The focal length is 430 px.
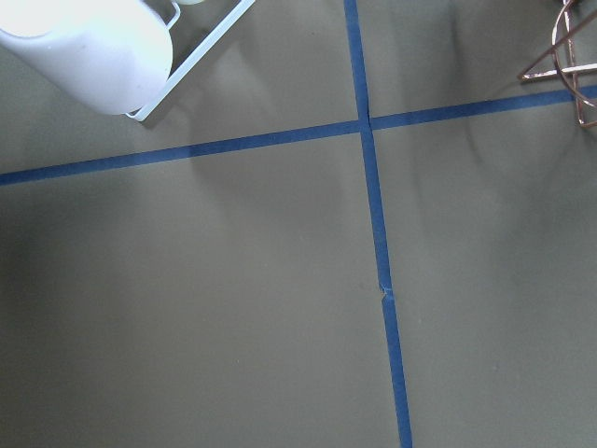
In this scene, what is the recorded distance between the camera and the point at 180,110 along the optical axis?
35.9 cm

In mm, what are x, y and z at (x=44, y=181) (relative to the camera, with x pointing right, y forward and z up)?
(-218, 371, 39)

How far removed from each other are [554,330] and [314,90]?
267 mm

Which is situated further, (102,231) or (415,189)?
(102,231)

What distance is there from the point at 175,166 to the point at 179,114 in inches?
1.70

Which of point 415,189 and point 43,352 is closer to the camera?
point 415,189

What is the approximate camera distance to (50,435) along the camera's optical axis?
0.377 metres

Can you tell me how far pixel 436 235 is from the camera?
34.3 cm

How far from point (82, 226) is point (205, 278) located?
0.379 ft

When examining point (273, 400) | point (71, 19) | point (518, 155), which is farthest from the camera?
point (273, 400)

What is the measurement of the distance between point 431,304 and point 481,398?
3.30 inches

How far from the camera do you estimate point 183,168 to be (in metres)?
0.360

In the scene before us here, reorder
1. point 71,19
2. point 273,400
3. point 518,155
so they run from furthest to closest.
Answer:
point 273,400 > point 518,155 > point 71,19

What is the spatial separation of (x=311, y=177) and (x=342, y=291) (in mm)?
96

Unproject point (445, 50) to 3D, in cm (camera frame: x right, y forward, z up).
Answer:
(11.4, 33.9, 13.7)

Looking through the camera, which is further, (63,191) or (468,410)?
(63,191)

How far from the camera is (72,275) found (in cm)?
37.1

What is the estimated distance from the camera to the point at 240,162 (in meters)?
0.356

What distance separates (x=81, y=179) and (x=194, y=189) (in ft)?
0.324

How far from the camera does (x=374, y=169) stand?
0.346 m

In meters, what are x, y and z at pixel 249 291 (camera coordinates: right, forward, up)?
(-0.041, 0.358, -0.054)

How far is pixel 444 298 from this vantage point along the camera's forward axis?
0.344 m

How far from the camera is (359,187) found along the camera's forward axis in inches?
13.69
